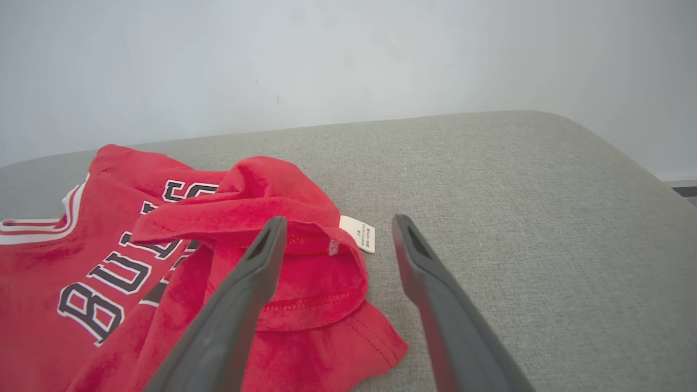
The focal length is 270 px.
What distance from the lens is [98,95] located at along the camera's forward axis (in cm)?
52.6

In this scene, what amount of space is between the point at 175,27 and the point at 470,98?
0.564 m

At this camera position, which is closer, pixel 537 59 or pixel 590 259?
pixel 590 259

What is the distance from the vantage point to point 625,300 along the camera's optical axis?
6.37 inches

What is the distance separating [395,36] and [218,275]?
48.4 centimetres

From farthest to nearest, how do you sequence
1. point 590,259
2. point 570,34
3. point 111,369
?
point 570,34 > point 590,259 > point 111,369

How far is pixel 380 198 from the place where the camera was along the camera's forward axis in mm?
247

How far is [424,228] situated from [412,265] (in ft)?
0.450

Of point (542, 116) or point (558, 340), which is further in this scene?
point (542, 116)

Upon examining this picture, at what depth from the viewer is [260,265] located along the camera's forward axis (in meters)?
0.084

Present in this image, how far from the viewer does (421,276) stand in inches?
3.22

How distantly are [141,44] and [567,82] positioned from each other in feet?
2.635

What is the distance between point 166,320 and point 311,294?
89 mm

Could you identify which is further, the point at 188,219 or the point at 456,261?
the point at 456,261

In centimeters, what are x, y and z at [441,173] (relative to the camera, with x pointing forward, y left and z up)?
(27.0, -9.3, 4.5)

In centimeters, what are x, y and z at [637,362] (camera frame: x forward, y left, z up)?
(13.7, -15.9, -8.0)

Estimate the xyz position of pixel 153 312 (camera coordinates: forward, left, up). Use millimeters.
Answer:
(167, 129, -62)

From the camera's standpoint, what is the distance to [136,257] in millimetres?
216

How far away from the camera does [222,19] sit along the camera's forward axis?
0.443 meters

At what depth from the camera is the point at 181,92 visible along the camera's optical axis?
522mm

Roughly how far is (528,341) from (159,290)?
24.1cm

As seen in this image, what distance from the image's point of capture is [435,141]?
1.068 ft

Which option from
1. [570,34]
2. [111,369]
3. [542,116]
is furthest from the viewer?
[570,34]
